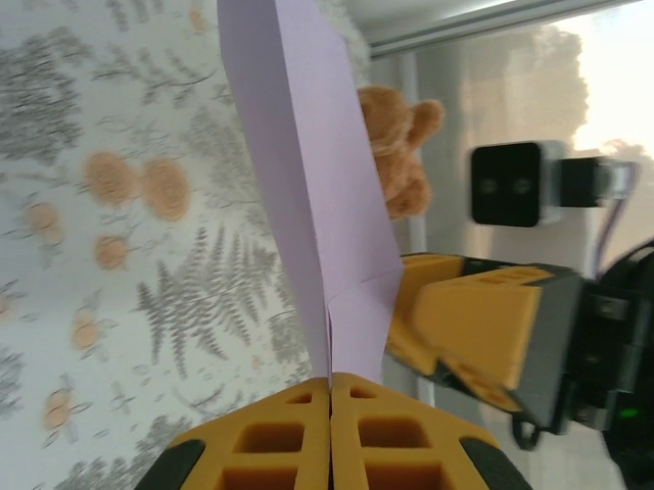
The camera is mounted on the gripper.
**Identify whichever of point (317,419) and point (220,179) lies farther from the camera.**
point (220,179)

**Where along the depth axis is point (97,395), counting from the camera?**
approx. 0.201 m

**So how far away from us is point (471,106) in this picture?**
approx. 0.678 m

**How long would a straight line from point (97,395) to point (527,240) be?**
approx. 0.227 m

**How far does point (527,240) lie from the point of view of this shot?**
approx. 0.195 m

